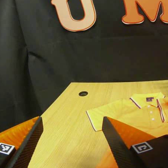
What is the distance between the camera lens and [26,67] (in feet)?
2.714

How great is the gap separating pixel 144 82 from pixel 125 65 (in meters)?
0.185

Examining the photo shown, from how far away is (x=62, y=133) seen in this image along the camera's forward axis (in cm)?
44.0

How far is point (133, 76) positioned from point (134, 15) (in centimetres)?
43.1

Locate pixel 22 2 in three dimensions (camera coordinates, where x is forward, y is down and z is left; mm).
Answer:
(599, -686, 460)

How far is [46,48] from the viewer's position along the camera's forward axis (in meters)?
0.799

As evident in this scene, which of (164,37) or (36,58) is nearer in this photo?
(164,37)

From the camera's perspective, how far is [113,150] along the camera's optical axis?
0.105 meters

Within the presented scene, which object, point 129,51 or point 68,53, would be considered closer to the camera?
point 129,51

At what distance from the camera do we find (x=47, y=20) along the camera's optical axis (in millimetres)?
679

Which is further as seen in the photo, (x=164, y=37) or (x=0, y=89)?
(x=0, y=89)

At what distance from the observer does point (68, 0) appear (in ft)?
1.829

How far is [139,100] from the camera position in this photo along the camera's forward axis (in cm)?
53.9

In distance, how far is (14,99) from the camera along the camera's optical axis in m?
0.749

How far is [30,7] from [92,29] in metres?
0.509

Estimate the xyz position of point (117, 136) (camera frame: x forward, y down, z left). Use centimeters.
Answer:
(10.7, 6.2, -3.5)

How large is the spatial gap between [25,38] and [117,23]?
0.691m
